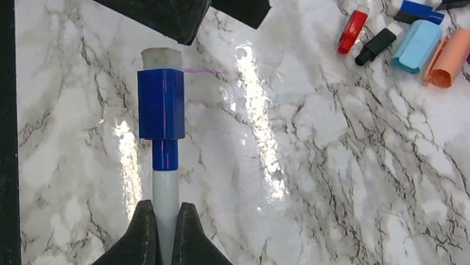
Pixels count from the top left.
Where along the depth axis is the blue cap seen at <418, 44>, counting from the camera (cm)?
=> about 27.7 cm
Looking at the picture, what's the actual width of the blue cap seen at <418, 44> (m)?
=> about 0.023 m
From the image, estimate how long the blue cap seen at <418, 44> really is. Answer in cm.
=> about 4.1 cm
